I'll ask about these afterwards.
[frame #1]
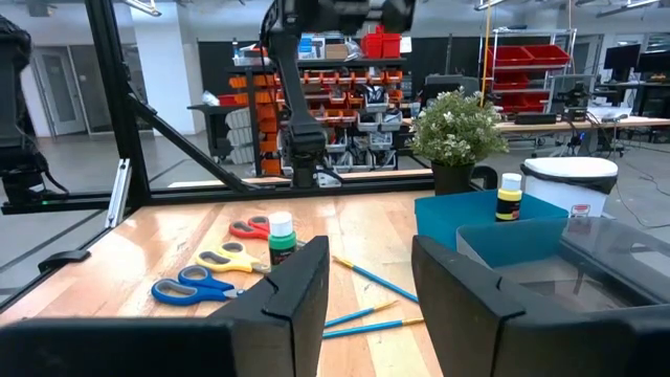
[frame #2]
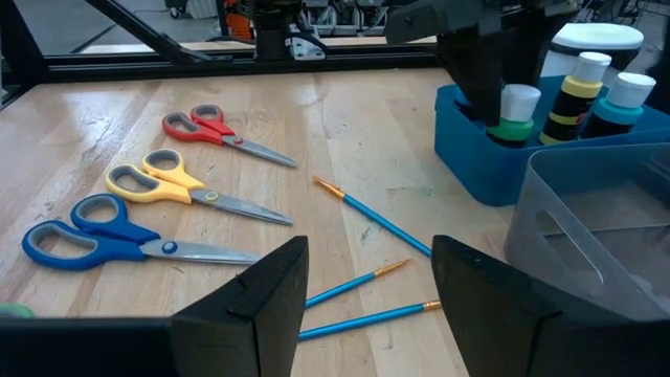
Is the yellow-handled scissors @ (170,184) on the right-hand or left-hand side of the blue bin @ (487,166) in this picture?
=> Left.
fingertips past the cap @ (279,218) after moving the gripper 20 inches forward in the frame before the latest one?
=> Yes.
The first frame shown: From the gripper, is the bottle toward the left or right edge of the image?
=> Left.
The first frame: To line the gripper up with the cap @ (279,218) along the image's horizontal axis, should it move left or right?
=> Left.
